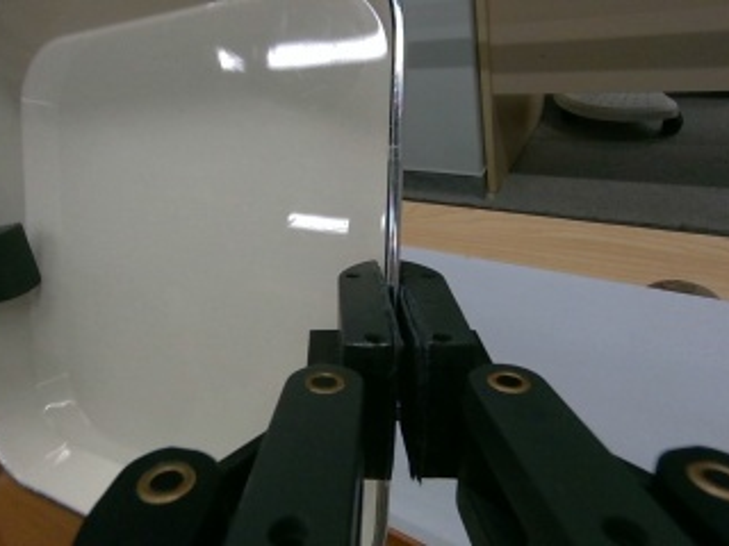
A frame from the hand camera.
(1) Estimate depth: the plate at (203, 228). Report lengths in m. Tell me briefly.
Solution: Approximately 0.153 meters.
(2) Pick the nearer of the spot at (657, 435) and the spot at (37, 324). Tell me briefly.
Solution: The spot at (37, 324).
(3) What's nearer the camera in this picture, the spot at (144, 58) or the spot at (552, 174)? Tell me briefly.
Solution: Should be the spot at (144, 58).
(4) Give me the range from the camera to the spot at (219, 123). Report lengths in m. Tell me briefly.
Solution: Roughly 0.150 meters.
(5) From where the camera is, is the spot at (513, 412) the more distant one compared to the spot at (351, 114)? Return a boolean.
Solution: False
